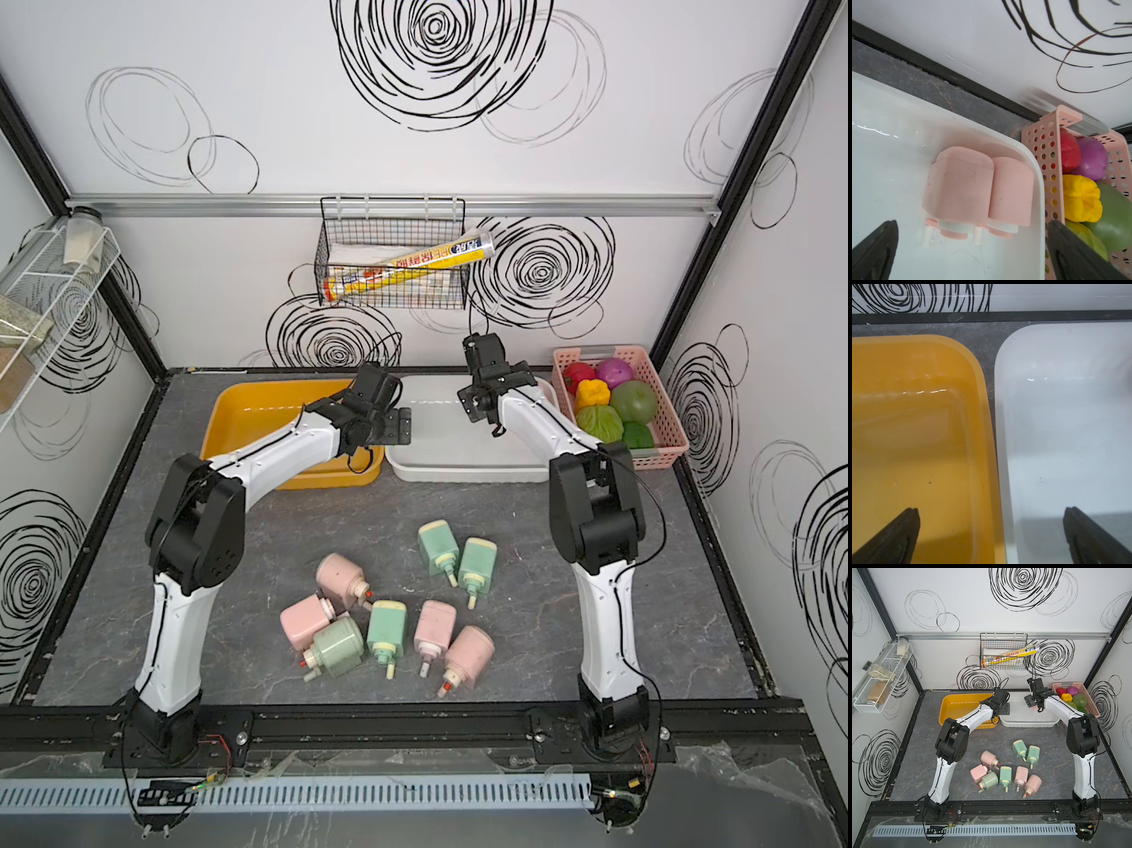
Compute the norm of the vector from the pink basket at (x=1051, y=169) to the spot at (x=1091, y=218). Round it. Write numbers in words.
Eight centimetres
what is distance of the pink basket at (x=1051, y=169) to the camera
Round it. Write numbers in words.
Twenty-three centimetres
Need the farther of the spot at (x=1091, y=218) and the spot at (x=1112, y=74) from the camera.
The spot at (x=1112, y=74)
Can you see whether the spot at (x=974, y=128) or the spot at (x=939, y=42) is farther from the camera?
The spot at (x=939, y=42)
